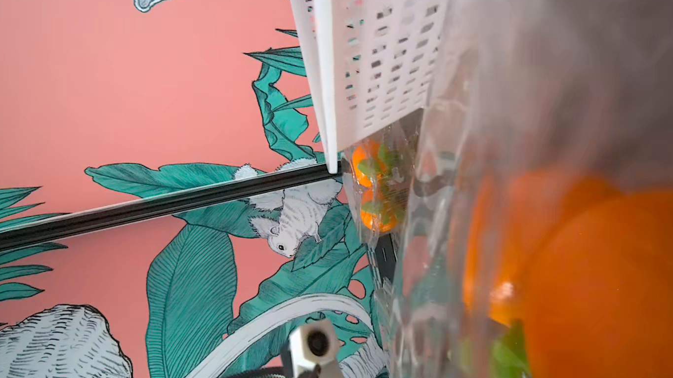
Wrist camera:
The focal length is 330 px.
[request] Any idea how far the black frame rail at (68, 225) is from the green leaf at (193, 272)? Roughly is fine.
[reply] 12 in.
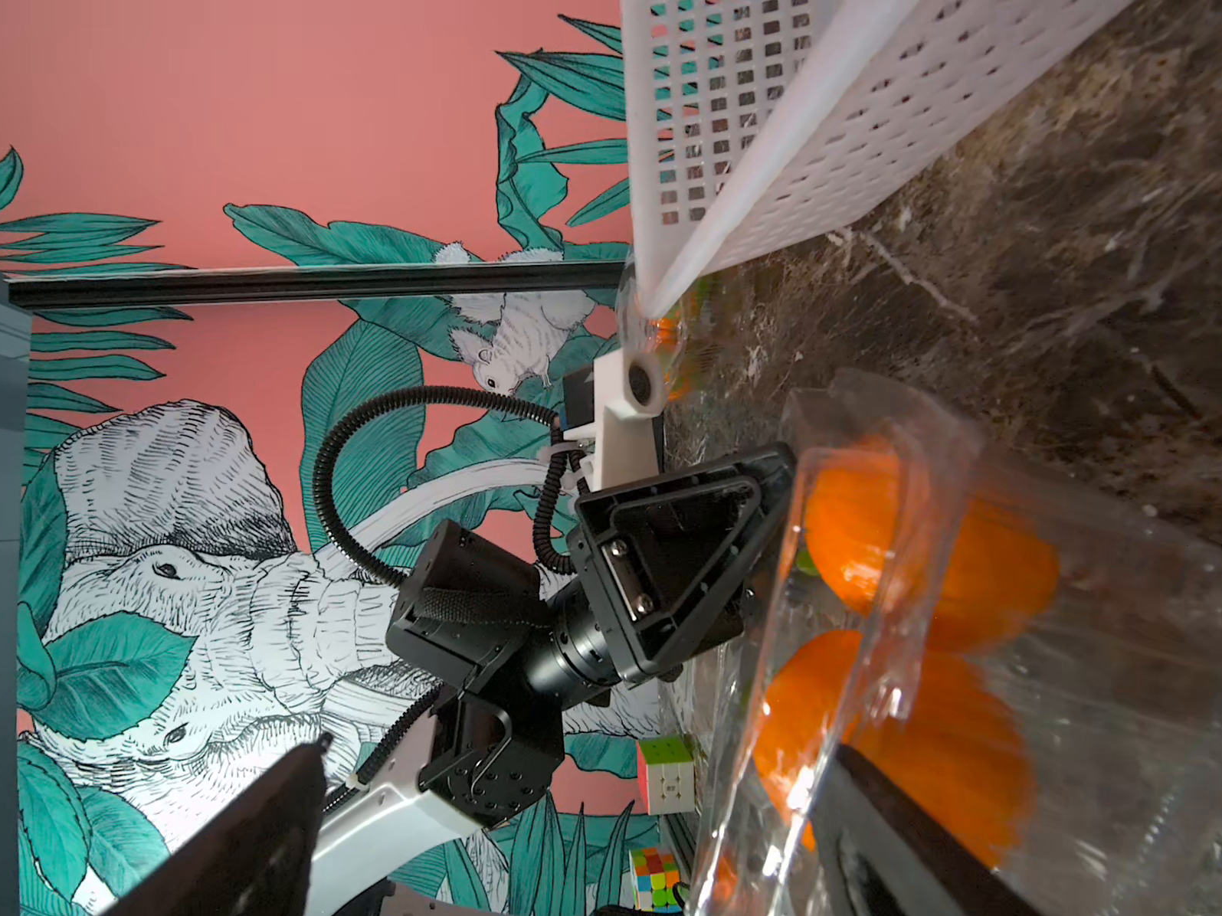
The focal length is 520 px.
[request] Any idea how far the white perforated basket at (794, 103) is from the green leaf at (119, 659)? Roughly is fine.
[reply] 40 in.
